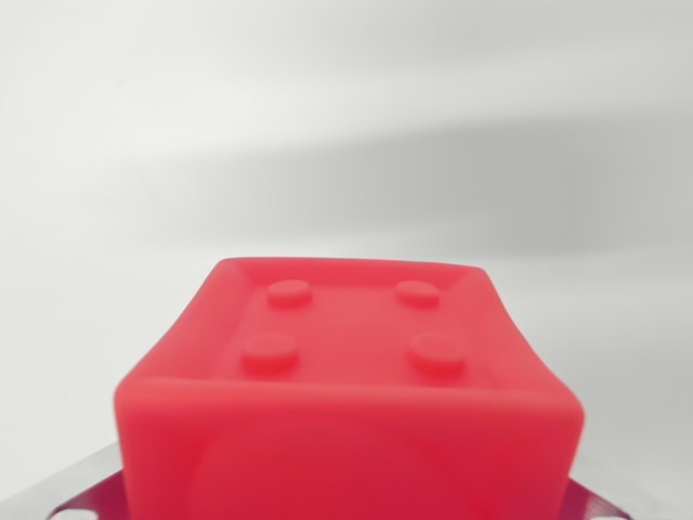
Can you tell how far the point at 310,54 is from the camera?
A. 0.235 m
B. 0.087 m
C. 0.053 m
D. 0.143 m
A. 0.235 m
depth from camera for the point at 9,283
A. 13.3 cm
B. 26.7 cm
B. 26.7 cm
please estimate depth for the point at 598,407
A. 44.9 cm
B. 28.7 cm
B. 28.7 cm
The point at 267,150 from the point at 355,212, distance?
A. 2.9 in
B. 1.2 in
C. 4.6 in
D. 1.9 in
D. 1.9 in
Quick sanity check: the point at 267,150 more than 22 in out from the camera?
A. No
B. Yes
A. No
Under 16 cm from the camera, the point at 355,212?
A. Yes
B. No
B. No
